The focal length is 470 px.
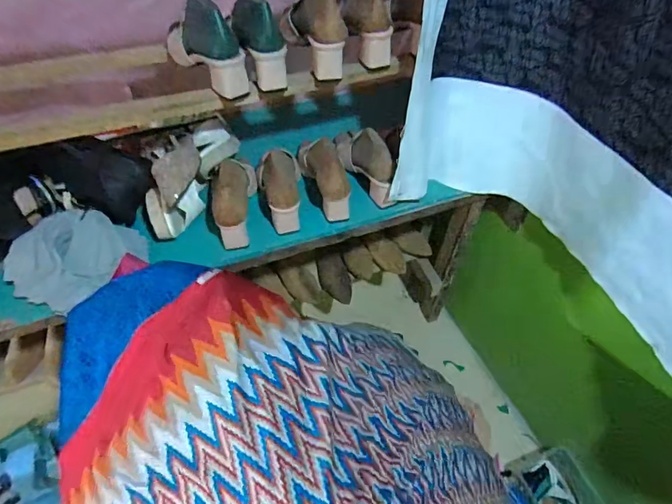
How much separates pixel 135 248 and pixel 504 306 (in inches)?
34.88

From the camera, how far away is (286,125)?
1.141m

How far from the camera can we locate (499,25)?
0.799m

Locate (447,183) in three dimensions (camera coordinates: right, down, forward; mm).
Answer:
(235, -145, 980)

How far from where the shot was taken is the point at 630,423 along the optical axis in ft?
3.098

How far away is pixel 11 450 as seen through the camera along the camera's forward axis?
1.156m

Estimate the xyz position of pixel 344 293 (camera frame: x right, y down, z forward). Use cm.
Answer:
(2.3, 10.9, 124.1)

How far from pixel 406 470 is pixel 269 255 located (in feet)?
1.474

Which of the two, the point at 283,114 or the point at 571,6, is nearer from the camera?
the point at 571,6

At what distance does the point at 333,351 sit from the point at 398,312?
800 mm

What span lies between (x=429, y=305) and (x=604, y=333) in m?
0.562

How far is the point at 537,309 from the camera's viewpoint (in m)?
1.099

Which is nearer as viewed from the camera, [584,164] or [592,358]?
[584,164]

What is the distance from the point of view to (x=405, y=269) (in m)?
1.301

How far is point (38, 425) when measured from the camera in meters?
1.205

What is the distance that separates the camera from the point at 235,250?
33.49 inches

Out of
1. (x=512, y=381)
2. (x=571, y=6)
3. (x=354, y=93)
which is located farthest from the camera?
(x=512, y=381)

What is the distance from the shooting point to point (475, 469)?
71.4 cm

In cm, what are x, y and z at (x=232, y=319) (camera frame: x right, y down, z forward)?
(-15.6, 10.2, 71.5)

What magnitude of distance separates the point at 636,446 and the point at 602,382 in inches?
5.21

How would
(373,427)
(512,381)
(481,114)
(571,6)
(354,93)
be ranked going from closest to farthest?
(373,427), (571,6), (481,114), (354,93), (512,381)

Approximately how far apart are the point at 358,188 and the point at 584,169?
41.8 cm
